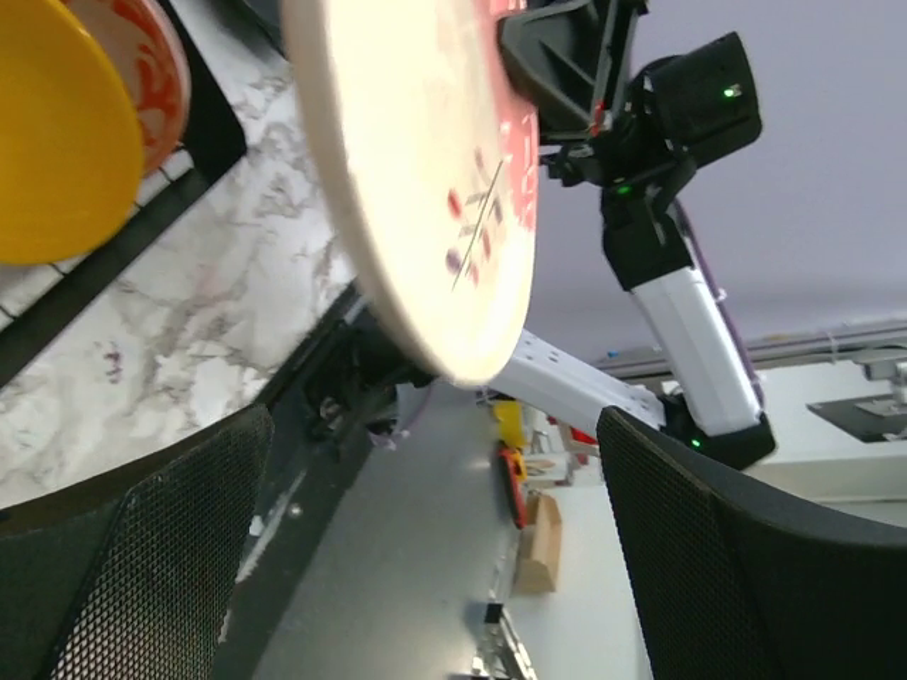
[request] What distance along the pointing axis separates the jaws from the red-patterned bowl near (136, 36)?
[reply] 191 mm.
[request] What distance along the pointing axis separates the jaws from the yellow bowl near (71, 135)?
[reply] 133 mm.
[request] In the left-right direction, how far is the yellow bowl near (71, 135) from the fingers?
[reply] Left: 155 mm.
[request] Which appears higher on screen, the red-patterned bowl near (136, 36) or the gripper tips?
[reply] The red-patterned bowl near (136, 36).
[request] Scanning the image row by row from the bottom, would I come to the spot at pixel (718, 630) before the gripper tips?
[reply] Yes.
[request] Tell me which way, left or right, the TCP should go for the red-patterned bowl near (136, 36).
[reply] Left.
